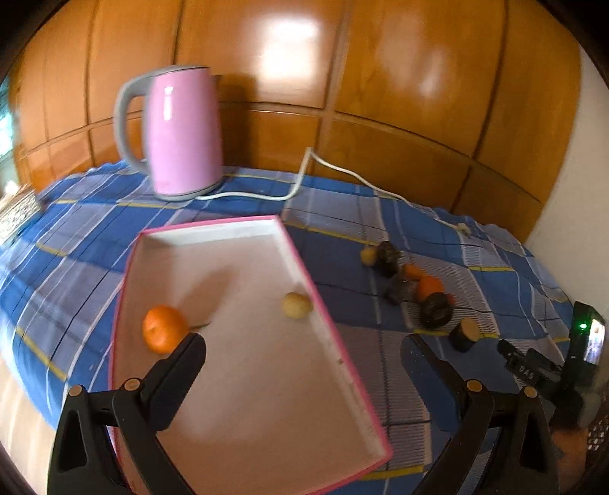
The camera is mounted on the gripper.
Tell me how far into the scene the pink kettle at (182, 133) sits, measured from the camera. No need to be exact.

Measured from the camera, the pink kettle at (182, 133) is 30cm away.

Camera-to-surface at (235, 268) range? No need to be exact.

The camera is separated from the surface at (235, 268) by 26cm.

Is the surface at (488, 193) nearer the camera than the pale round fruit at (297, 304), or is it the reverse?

Comparing the surface at (488, 193) with the pale round fruit at (297, 304), the nearer to the camera is the pale round fruit at (297, 304).

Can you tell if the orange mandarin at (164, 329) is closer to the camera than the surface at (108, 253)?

Yep.

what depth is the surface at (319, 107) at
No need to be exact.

The depth of the surface at (319, 107) is 42cm.

